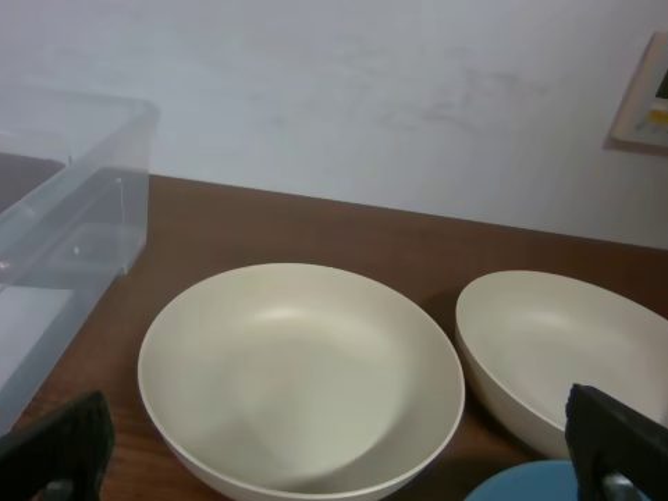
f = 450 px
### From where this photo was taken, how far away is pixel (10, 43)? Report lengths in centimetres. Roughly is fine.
55 cm

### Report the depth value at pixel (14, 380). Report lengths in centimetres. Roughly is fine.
26 cm

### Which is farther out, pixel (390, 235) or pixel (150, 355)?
Pixel (390, 235)

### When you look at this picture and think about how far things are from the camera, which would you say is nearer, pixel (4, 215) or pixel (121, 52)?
Pixel (4, 215)

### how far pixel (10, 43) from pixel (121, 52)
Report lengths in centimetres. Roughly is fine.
14 cm

